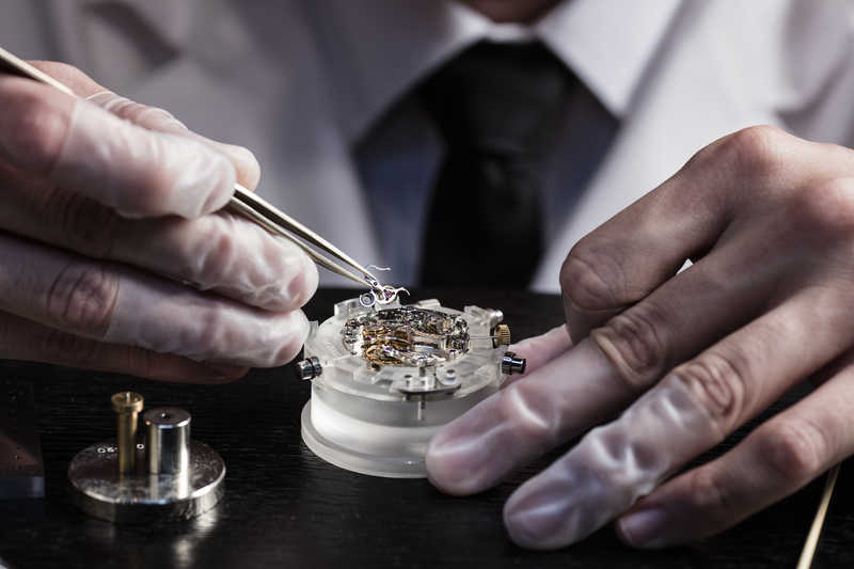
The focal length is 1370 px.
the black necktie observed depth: 63.9 cm.
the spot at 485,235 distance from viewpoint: 64.9 cm.
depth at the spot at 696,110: 68.4 cm.
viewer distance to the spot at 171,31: 68.4 cm.
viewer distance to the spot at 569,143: 68.9 cm.
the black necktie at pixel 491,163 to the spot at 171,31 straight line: 17.9 cm.
